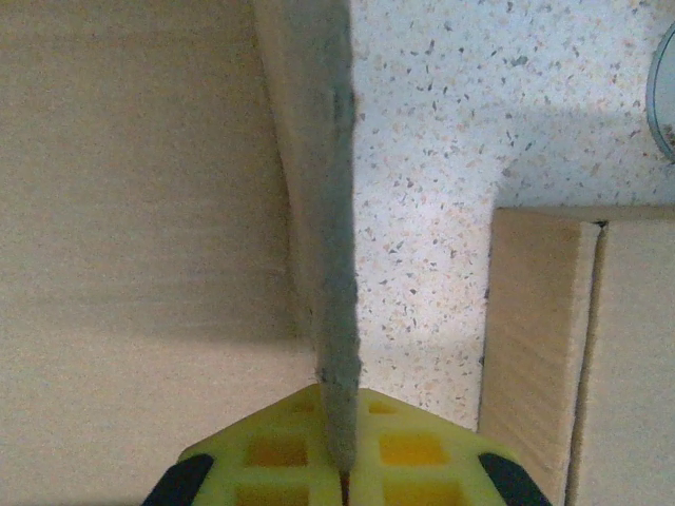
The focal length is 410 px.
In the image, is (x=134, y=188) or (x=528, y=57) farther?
(x=528, y=57)

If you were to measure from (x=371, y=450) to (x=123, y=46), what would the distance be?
114 mm

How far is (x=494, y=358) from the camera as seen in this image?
0.177 metres

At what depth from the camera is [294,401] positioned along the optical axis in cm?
8.2

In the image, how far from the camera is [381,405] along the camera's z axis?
8.1cm

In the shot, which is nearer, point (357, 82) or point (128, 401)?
point (128, 401)

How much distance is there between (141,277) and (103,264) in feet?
0.037

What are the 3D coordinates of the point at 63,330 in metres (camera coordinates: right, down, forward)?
(-0.083, 0.022, 0.123)

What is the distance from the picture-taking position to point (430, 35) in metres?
0.156

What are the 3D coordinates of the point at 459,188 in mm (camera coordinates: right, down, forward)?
(49, -28, 170)

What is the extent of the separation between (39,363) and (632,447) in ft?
0.651

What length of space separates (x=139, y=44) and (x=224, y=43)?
0.87 inches

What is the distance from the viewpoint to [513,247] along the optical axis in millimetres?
161

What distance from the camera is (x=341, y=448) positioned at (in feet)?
0.204

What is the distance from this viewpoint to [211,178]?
0.115 meters

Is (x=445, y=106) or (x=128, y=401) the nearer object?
(x=128, y=401)

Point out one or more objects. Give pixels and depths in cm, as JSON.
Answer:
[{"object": "held wall", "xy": [570, 349], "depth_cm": 13.3}, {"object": "box floor", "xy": [138, 211], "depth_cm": 11.6}]

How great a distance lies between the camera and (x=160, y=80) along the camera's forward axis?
11.0 centimetres
